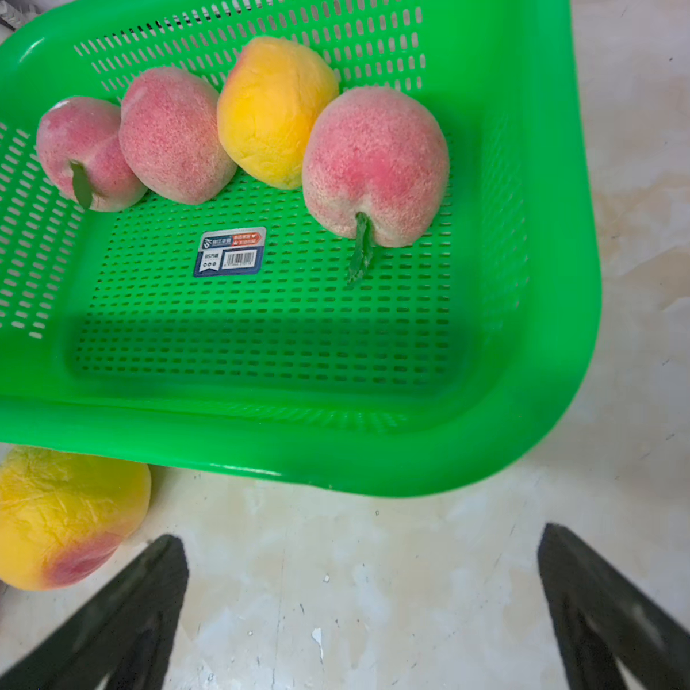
In the wrist camera image, pointing straight at the pink peach at column 77, row 130 requires the gripper to move up.
In the wrist camera image, pointing straight at the label at column 230, row 250 requires the gripper to move up.
The gripper's remaining advance to be level with the pink peach at column 77, row 130 is 0.236 metres.
The label at column 230, row 250 is positioned to the gripper's left.
The Euclidean distance from the gripper fingertips to the green basket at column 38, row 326 is 0.316 metres.
